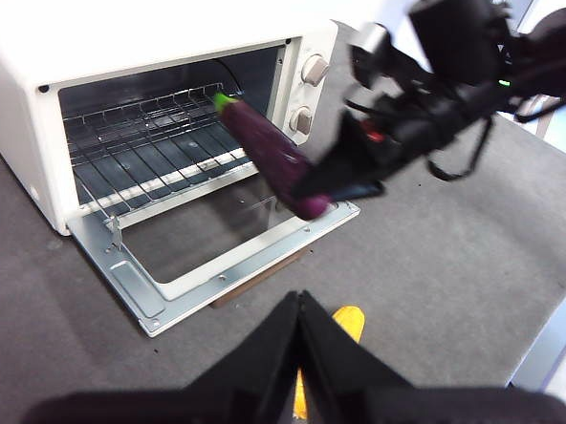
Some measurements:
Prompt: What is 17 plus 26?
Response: 43

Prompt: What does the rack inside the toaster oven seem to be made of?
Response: Metal wire

Prompt: In this photo, does the surface at [282, 169] lie less than 590mm from the point the shot was taken from?
Response: yes

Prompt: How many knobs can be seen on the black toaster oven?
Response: The oven is white; two knobs are visible.

Prompt: what depth is the eggplant at [272, 156] at
I need it in mm.
Response: approx. 399mm

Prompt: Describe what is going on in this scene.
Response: A black robotic gripper is holding a purple object with a green tip in front of an open toaster oven. The oven sits on a dark grey surface with its door folded down and its rack empty. A yellow object lies on the surface nearby, partly hidden by a dark, blurry shape at the bottom of the view.

Prompt: how far the eggplant at [272, 156] from the surface at [185, 84]
I need it in mm.
Response: approx. 342mm

